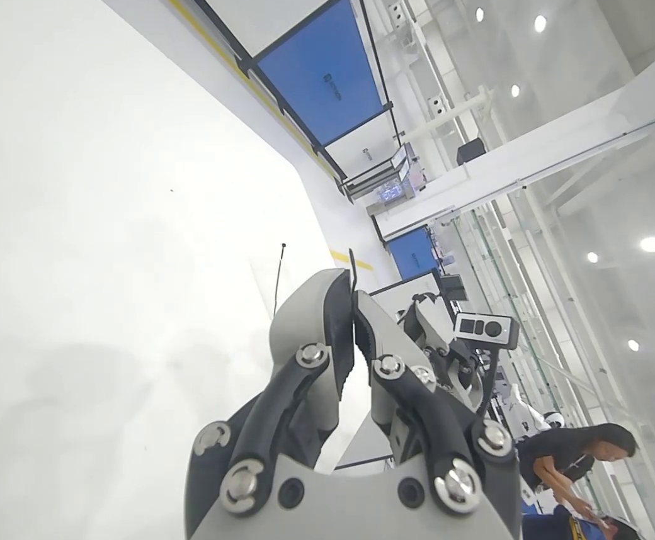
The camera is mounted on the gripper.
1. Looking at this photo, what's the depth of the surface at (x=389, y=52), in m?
4.898 metres, roughly.
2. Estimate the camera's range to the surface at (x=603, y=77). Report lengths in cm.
That's 284.2 centimetres.
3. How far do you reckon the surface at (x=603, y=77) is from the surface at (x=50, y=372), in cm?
roughly 458.9 centimetres
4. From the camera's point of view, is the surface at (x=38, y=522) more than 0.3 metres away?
No
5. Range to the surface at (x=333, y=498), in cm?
Estimated at 5.8 centimetres.
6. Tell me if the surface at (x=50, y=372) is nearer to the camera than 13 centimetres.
No
